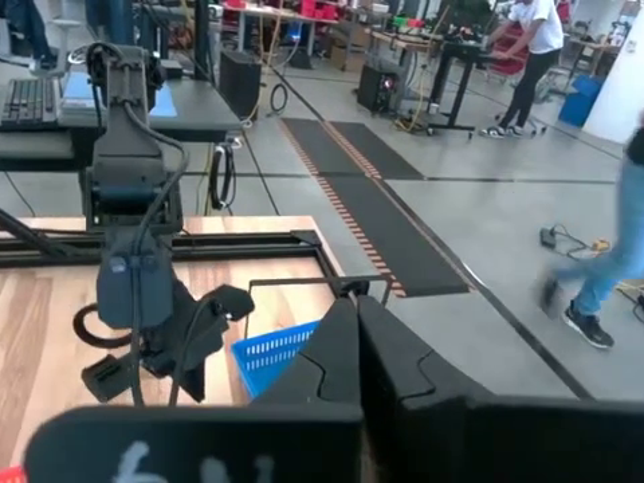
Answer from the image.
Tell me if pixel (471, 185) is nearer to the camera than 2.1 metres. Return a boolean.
false
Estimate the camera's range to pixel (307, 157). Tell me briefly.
Estimated at 3.91 metres.
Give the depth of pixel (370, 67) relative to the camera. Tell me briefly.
Close to 5.08 metres.
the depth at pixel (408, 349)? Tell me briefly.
0.08 metres, roughly.
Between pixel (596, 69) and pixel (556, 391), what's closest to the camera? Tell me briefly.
Going with pixel (556, 391).
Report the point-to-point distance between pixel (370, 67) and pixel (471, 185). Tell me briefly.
Best guess: 2.06 metres.
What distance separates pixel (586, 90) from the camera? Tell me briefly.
About 5.67 metres from the camera.
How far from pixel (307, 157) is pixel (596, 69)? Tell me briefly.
Estimated: 4.18 metres.
